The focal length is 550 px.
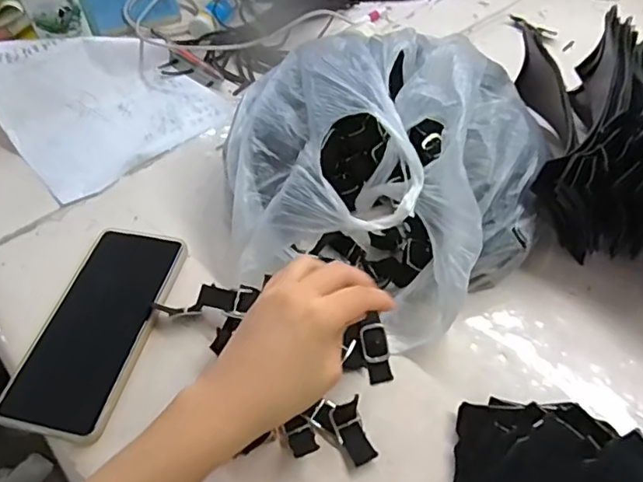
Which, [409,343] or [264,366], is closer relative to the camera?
[264,366]

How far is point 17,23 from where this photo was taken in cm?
62.7

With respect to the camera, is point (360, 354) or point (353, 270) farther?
point (360, 354)

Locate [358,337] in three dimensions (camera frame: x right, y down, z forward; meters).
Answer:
(0.026, 0.066, 0.381)

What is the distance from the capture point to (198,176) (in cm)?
50.1

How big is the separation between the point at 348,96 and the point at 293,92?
5.2 centimetres

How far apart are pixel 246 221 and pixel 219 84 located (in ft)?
0.754

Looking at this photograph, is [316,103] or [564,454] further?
[316,103]

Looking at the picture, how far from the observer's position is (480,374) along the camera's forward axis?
0.371 m

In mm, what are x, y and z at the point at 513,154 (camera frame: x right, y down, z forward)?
(134, -60, 384)

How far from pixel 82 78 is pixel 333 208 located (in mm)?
348

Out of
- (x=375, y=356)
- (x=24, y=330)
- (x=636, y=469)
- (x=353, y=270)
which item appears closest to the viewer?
(x=636, y=469)

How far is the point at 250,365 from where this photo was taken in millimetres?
281

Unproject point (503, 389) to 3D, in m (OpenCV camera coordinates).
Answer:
(0.120, 0.097, 0.363)

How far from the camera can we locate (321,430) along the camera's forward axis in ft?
1.159

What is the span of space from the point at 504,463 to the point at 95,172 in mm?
415

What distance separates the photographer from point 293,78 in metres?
0.441

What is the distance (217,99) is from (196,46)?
0.301 feet

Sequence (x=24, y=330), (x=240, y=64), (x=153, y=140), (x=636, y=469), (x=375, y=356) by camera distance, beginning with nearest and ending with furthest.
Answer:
(x=636, y=469), (x=375, y=356), (x=24, y=330), (x=153, y=140), (x=240, y=64)

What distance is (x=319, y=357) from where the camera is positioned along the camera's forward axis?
29.2cm

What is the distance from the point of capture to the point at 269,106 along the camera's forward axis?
1.417ft

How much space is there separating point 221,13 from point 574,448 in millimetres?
557

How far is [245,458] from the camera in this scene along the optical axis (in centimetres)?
34.5
